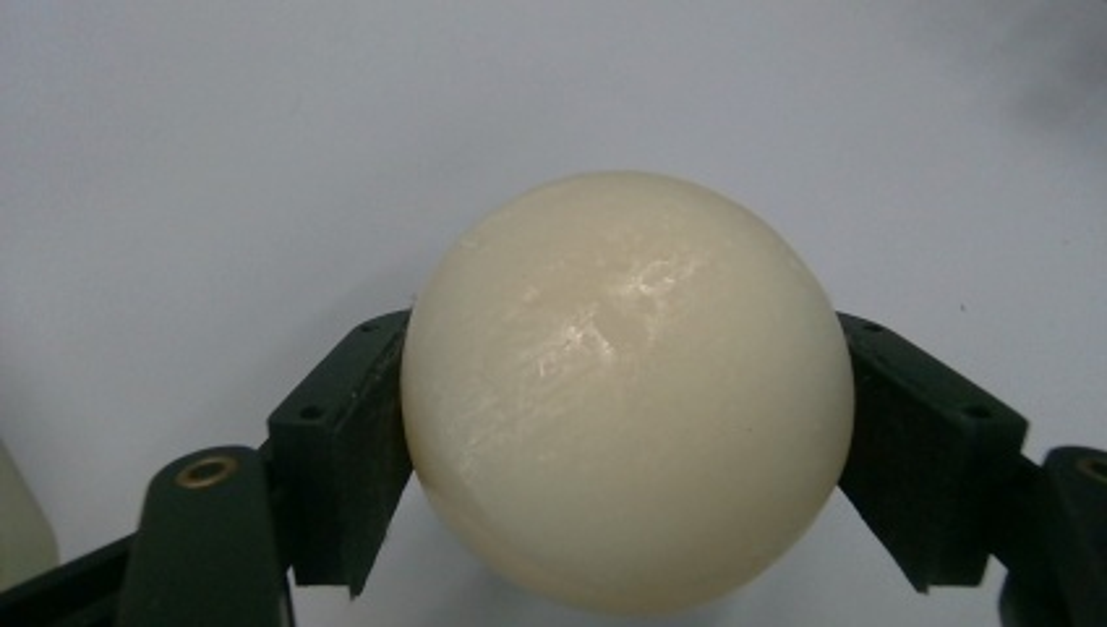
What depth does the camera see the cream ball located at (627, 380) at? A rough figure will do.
7 centimetres.

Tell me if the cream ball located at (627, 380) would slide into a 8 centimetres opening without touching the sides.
Yep.

